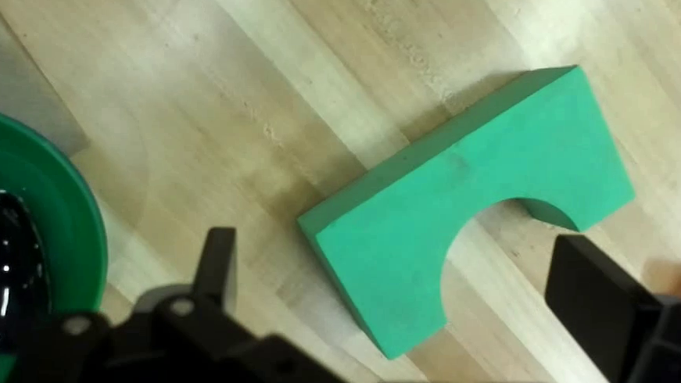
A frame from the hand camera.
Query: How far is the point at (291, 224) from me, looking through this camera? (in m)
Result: The camera is 0.29 meters from the point at (291, 224).
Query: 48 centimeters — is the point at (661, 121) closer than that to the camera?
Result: Yep
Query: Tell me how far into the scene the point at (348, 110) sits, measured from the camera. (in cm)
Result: Looks like 29 centimeters.
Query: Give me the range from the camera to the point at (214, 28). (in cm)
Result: Close to 27 centimeters.
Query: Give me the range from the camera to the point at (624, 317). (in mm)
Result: Its depth is about 132 millimeters.
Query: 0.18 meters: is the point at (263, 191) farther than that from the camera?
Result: Yep
